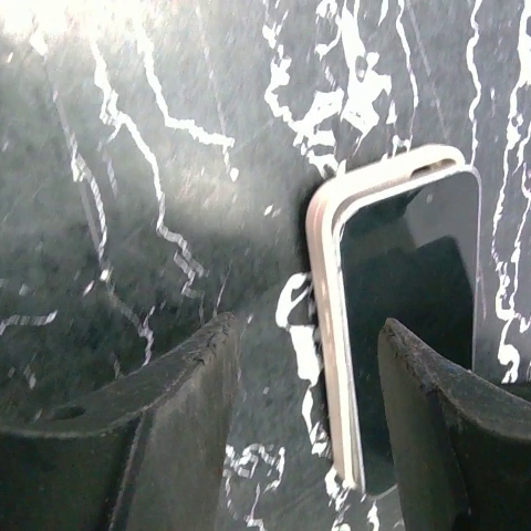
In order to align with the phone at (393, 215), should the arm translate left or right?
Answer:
right
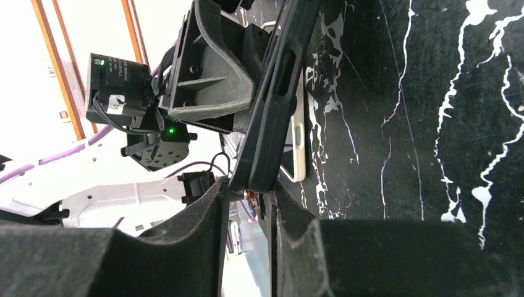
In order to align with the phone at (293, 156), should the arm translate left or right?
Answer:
right
